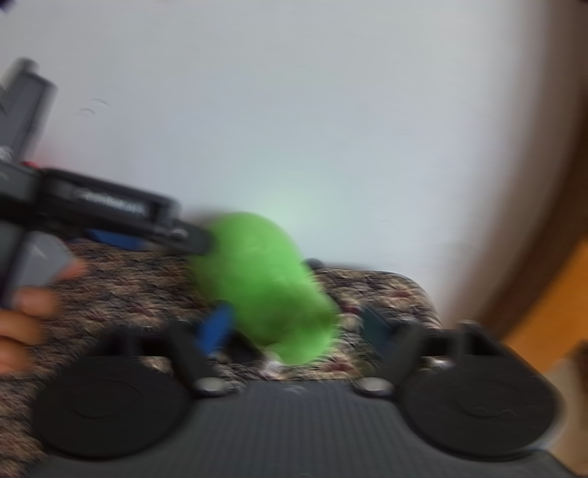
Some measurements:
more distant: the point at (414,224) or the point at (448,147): The point at (414,224)
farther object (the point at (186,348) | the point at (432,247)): The point at (432,247)
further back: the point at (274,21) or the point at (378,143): The point at (378,143)
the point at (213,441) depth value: 1.5 inches
